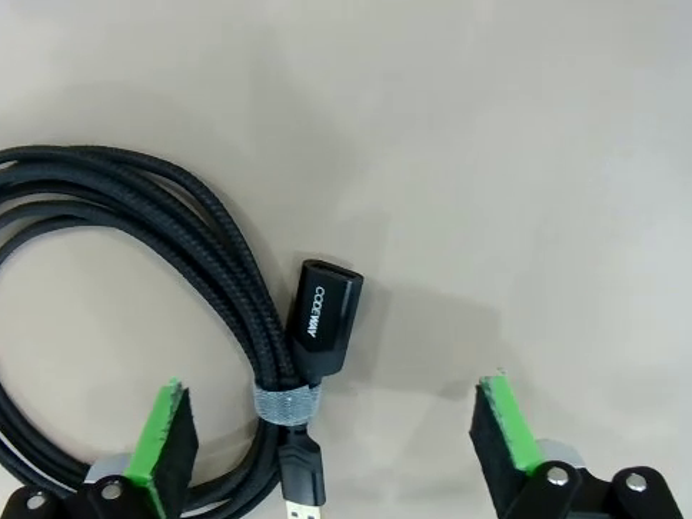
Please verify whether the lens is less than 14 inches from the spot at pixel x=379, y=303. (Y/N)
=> Y
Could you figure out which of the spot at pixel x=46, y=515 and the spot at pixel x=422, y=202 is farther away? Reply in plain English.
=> Seen from the camera, of the spot at pixel x=46, y=515 and the spot at pixel x=422, y=202 the further one is the spot at pixel x=422, y=202.
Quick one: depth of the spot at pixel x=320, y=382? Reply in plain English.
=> The distance between the lens and the spot at pixel x=320, y=382 is 6.3 inches.
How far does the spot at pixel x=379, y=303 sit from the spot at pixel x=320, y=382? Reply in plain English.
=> The distance from the spot at pixel x=320, y=382 to the spot at pixel x=379, y=303 is 1.3 inches.
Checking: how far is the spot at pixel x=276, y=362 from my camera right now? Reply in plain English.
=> The depth of the spot at pixel x=276, y=362 is 5.7 inches.
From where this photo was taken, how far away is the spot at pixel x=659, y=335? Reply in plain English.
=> Along the camera's viewing axis, the spot at pixel x=659, y=335 is 6.0 inches out.
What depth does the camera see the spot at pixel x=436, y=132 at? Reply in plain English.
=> In this image, the depth of the spot at pixel x=436, y=132 is roughly 5.3 inches.
